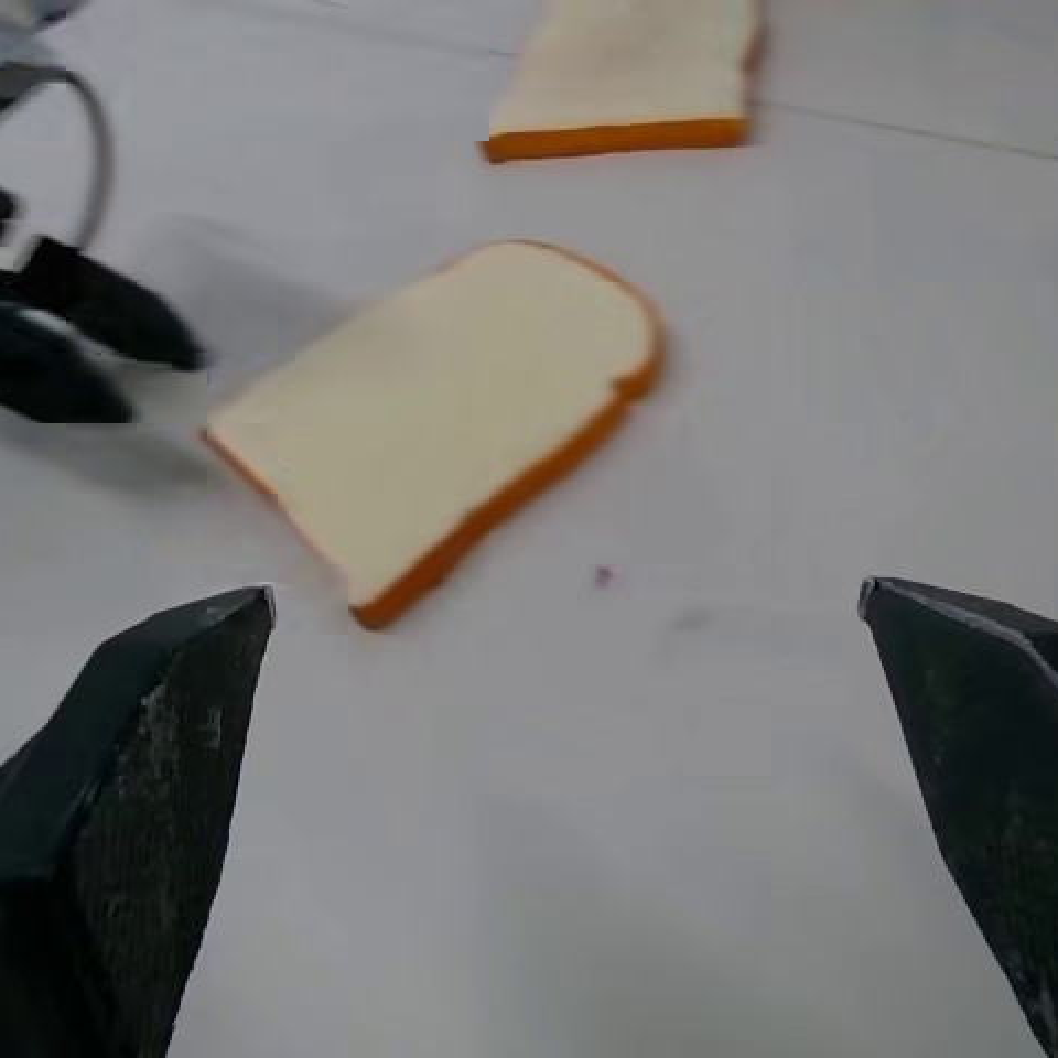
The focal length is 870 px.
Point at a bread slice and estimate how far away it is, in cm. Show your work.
Location: (417, 375)
Opposite edges: (296, 522), (598, 268)
Size in pixels = √((598 - 296)² + (522 - 268)²) = 395 px
Physical size ≈ 13.2 cm
Depth = focal length × physical size / size in pixels = 870 × 13.2 / 395 = 29.1 cm
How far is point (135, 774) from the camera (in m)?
0.065
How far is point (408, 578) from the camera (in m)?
0.241
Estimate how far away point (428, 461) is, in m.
0.261
